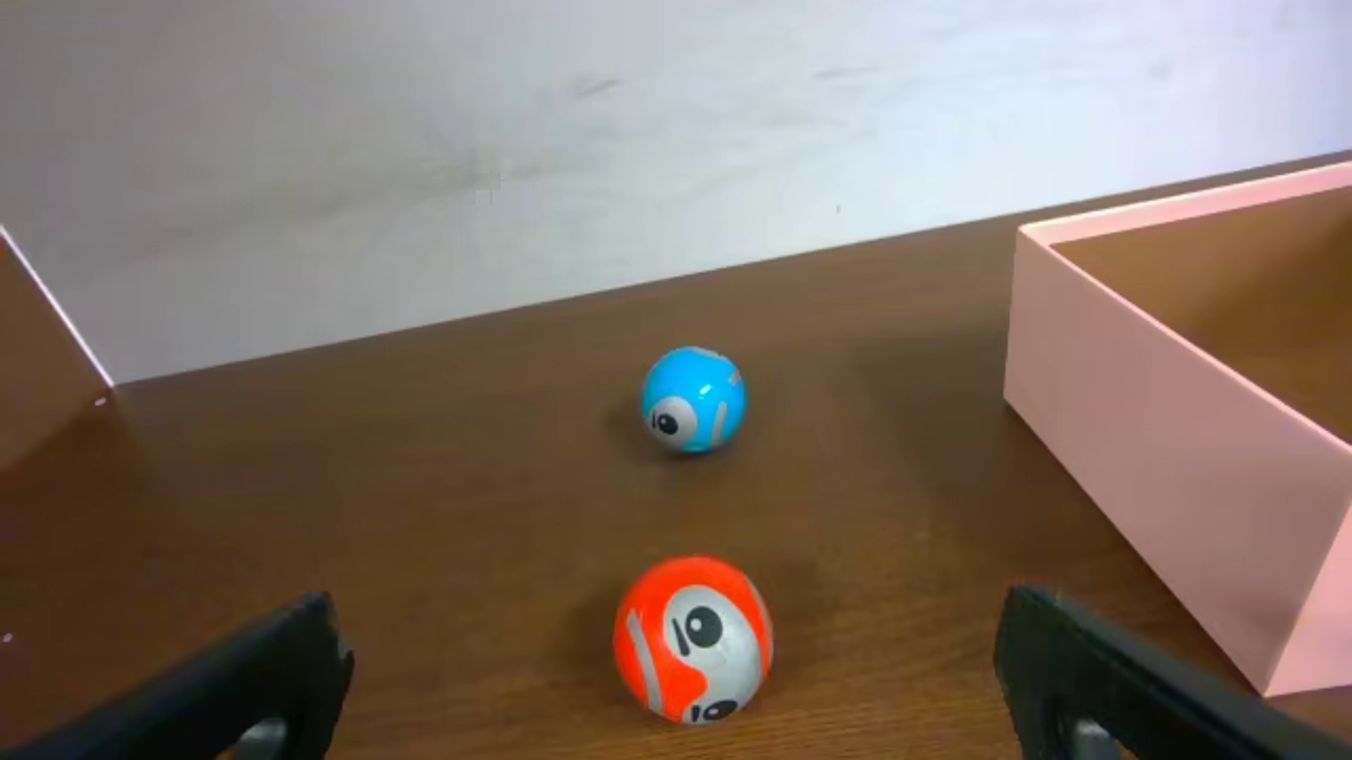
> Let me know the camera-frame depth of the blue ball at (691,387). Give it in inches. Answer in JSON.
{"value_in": 15}
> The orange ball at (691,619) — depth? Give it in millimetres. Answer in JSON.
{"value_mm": 229}
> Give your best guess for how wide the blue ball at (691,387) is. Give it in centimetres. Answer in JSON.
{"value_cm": 6}
